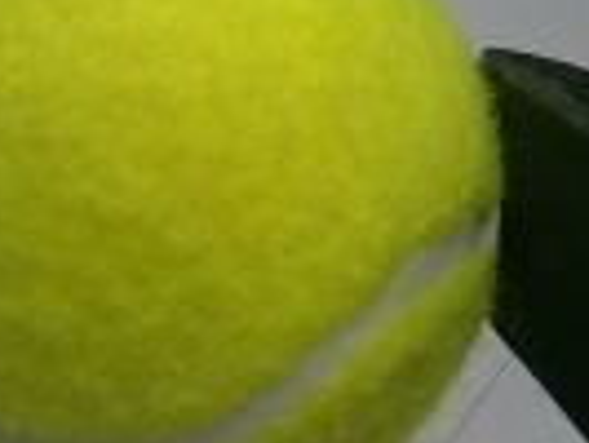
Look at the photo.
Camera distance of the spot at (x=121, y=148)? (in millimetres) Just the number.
63
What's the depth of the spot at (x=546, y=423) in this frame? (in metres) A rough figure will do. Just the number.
0.26
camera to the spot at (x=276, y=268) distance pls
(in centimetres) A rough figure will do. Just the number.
7
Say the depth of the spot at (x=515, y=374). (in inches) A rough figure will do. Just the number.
10
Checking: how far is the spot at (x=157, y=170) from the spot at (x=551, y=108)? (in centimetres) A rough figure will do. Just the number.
5
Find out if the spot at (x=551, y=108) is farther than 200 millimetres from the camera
no
